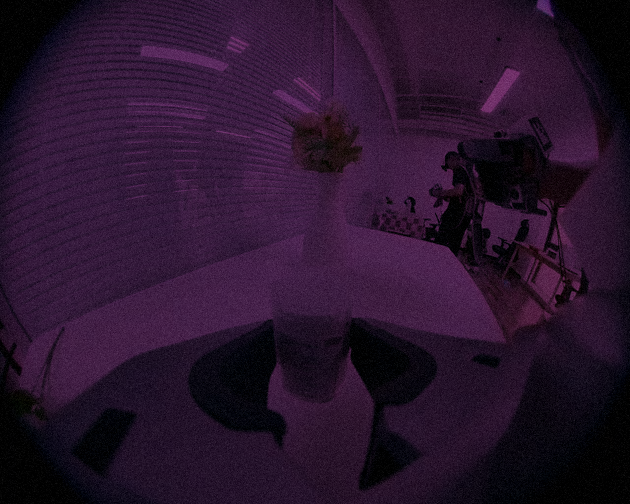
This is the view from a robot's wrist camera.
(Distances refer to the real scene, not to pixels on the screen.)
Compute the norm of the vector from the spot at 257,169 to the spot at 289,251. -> Looks like 25.9 cm.
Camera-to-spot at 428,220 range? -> That's 260.1 cm.
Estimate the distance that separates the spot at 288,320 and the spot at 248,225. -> approx 40.1 cm
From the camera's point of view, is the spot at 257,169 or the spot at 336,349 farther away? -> I'd go with the spot at 257,169.
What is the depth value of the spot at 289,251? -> The spot at 289,251 sits about 43.6 cm away.
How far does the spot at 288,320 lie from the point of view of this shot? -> That's 6.7 cm.
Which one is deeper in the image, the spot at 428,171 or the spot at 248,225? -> the spot at 428,171
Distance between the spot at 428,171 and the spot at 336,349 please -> Somewhere around 416.3 cm.
